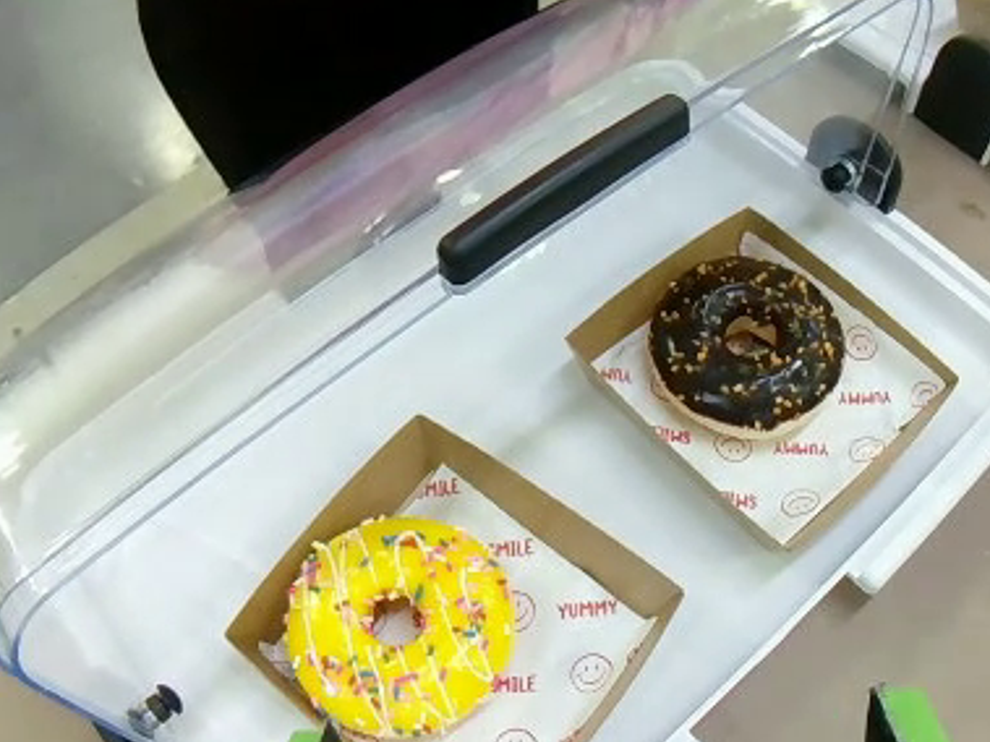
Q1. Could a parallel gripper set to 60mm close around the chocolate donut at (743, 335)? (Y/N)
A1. N

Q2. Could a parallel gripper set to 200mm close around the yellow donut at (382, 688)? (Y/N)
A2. Y

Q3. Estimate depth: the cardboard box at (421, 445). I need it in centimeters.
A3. approx. 41.2cm

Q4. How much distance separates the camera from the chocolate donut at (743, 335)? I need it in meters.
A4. approx. 0.437m

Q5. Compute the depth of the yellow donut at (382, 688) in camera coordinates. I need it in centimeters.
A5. approx. 35.3cm

